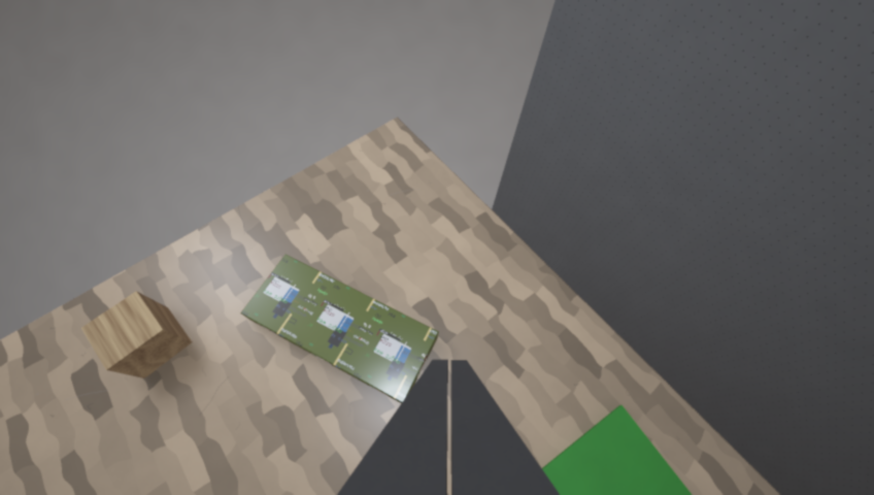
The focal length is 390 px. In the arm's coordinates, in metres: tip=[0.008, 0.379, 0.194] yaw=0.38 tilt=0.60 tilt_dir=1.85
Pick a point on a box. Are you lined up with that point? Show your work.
Box: pixel (342, 327)
Where the gripper would land if it went straight down: (432, 410)
Error right in the image: about -0.085 m
Error up in the image: about 0.068 m
Image right, in the arm's axes = (cos(yaw), sin(yaw)) = (cos(0.38), sin(0.38)) = (0.929, 0.371)
Image up, in the arm's axes = (-sin(yaw), cos(yaw)) = (-0.371, 0.929)
Move = error right * image right + error up * image up = -0.085 * (0.929, 0.371) + 0.068 * (-0.371, 0.929) = (-0.104, 0.032) m
New position = tip + move = (0.008, 0.379) + (-0.104, 0.032) = (-0.096, 0.411) m
Length of the move = sqrt((-0.104)^2 + 0.032^2) = 0.109 m
Lined up (within 0.02 m)? 0.109 >= 0.02, so no
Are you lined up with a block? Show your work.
Block: pixel (136, 336)
Where the gripper would land if it went straight down: (432, 410)
Error right in the image: about -0.249 m
Error up in the image: about 0.051 m
Image right, in the arm's axes = (cos(yaw), sin(yaw)) = (cos(0.38), sin(0.38)) = (0.929, 0.371)
Image up, in the arm's axes = (-sin(yaw), cos(yaw)) = (-0.371, 0.929)
Move = error right * image right + error up * image up = -0.249 * (0.929, 0.371) + 0.051 * (-0.371, 0.929) = (-0.250, -0.045) m
New position = tip + move = (0.008, 0.379) + (-0.250, -0.045) = (-0.242, 0.334) m
Length of the move = sqrt((-0.250)^2 + (-0.045)^2) = 0.254 m
Lined up (within 0.02 m)? 0.254 >= 0.02, so no
